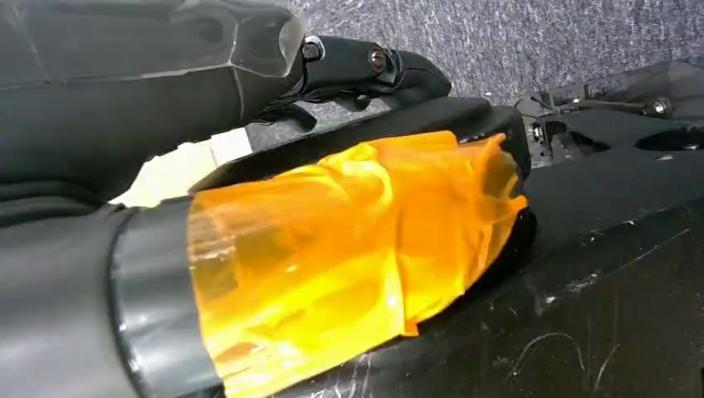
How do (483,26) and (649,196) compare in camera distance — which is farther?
(483,26)

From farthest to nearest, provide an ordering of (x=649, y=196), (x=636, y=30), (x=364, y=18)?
(x=364, y=18) → (x=636, y=30) → (x=649, y=196)

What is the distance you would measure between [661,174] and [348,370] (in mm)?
116

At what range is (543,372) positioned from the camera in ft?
0.247

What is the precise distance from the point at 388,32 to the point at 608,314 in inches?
18.02

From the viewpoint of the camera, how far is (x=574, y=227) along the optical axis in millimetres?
89

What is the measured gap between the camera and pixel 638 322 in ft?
0.271

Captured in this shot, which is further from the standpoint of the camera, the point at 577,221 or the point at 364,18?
the point at 364,18

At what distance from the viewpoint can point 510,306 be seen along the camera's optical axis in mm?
73

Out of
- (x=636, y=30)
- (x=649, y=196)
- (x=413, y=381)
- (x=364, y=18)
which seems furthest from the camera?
(x=364, y=18)

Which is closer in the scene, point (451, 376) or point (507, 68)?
point (451, 376)

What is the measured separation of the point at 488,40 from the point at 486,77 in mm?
41

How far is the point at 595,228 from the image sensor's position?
8.6 centimetres

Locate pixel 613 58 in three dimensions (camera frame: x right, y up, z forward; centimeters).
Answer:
(25.2, 14.1, 34.7)

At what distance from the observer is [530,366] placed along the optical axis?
0.244 feet

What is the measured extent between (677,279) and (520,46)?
1.207 ft

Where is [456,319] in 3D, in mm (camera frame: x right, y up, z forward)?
(19, -24, 71)

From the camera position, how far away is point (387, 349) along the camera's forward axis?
68mm

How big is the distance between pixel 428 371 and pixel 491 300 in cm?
1.9

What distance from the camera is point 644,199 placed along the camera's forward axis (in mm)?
96

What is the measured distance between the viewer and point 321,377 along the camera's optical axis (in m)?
0.066

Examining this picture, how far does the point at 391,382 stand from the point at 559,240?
5.1 cm

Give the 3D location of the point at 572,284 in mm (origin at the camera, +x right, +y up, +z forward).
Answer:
(46, -18, 76)
